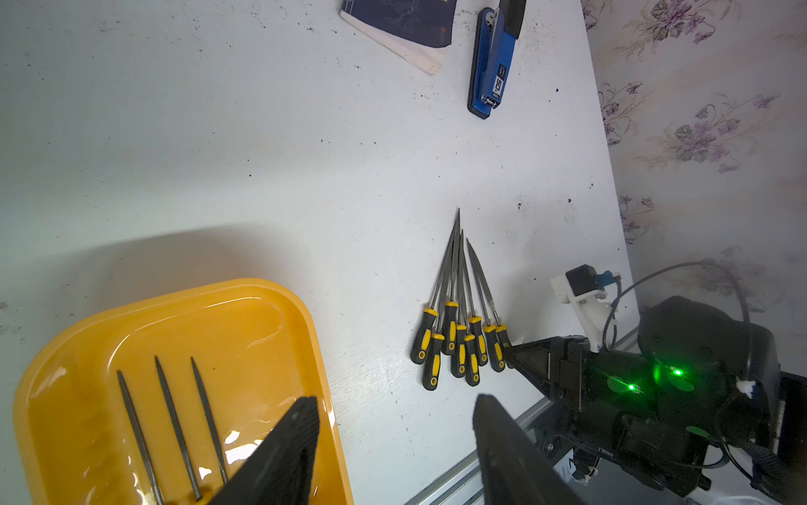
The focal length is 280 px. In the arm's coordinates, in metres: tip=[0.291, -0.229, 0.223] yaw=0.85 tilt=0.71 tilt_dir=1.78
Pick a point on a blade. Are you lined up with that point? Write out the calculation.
Blade: at (472, 253)
Where the gripper would land if lowered vertically: (313, 330)
Offset right in the picture ≈ 0.223 m
Offset up in the picture ≈ 0.068 m
Picture right, in the arm's axes = (cos(yaw), sin(yaw)) = (cos(0.85), sin(0.85)) = (0.660, 0.751)
Picture up, in the arm's axes = (-sin(yaw), cos(yaw)) = (-0.751, 0.660)
Move = offset right × picture right + offset up × picture up = 0.223 × (0.660, 0.751) + 0.068 × (-0.751, 0.660) = (0.096, 0.212) m
Goal = tip + move = (0.291, -0.229) + (0.096, 0.212) = (0.387, -0.017) m
Distance to move = √(0.096² + 0.212²) = 0.233 m
Lined up (within 0.02 m)? 0.233 ≥ 0.02, so no
